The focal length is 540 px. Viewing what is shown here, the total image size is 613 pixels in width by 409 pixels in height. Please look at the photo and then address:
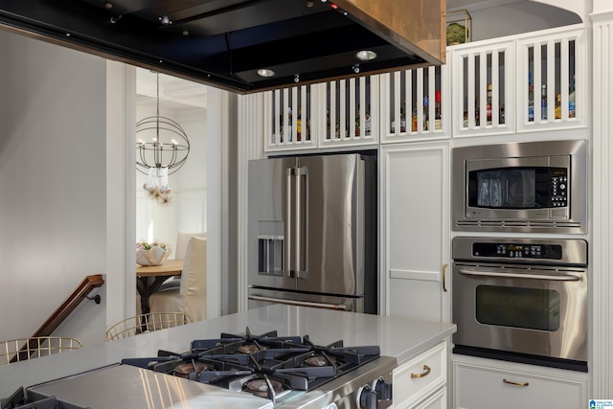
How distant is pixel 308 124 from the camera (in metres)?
3.61

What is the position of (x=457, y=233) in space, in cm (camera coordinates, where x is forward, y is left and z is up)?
(307, -86, -16)

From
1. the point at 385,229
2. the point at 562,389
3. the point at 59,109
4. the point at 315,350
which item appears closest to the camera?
the point at 315,350

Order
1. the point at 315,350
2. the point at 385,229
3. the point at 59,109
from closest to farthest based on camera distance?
the point at 315,350 < the point at 385,229 < the point at 59,109

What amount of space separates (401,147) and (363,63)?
1503mm

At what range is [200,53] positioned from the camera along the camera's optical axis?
1739 millimetres

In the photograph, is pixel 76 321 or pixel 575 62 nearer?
pixel 575 62

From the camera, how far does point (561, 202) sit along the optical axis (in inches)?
108

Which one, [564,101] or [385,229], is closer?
[564,101]

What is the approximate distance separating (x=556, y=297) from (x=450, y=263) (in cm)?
57

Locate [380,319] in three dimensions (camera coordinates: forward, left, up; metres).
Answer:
(2.26, -0.31, -0.48)

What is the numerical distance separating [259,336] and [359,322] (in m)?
0.53

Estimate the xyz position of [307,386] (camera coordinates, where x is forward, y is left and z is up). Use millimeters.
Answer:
(1334, -4, -448)

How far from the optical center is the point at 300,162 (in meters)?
3.34

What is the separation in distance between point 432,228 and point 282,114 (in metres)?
1.31

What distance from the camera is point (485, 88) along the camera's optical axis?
3.02 m

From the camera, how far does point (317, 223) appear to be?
3.26 meters

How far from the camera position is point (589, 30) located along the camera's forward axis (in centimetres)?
273

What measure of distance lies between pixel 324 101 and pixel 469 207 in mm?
1167

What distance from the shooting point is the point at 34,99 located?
4156mm

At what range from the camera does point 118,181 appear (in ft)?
12.1

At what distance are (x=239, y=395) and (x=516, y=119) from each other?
7.60 ft
